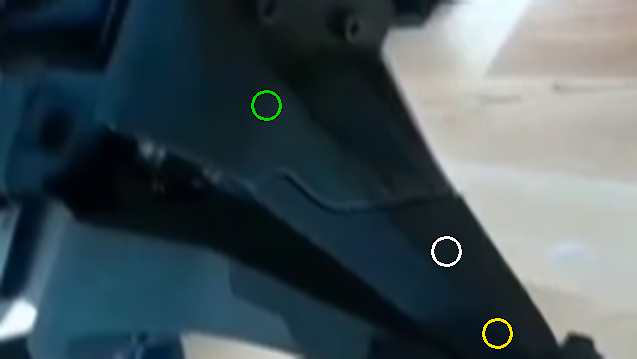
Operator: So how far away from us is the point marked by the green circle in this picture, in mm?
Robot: Approximately 110mm.
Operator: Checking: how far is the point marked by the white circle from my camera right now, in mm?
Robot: Around 107mm.
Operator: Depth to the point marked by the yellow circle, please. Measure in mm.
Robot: Looks like 101mm.
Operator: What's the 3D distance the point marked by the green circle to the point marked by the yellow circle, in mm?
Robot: roughly 48mm
